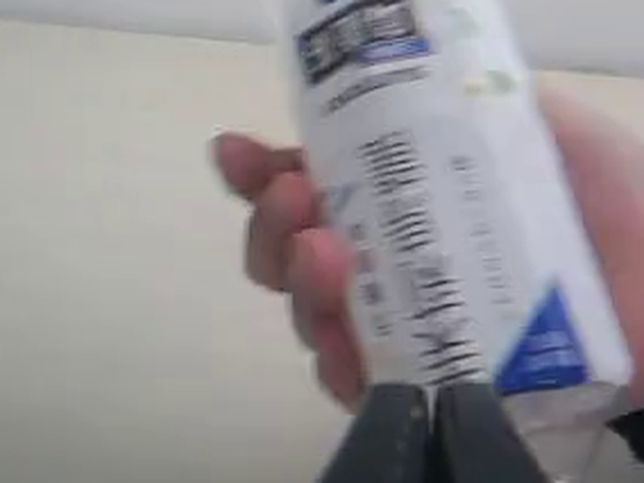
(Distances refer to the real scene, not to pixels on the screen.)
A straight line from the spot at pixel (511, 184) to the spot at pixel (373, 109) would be 3.8 cm long.
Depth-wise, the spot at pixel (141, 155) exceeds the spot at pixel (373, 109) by 31.4 cm.
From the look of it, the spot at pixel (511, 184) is 25.0 cm from the camera.
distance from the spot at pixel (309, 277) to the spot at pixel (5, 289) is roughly 24.8 cm
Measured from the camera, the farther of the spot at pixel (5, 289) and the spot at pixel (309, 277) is the spot at pixel (5, 289).
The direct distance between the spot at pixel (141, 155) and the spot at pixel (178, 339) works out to 16.1 cm.
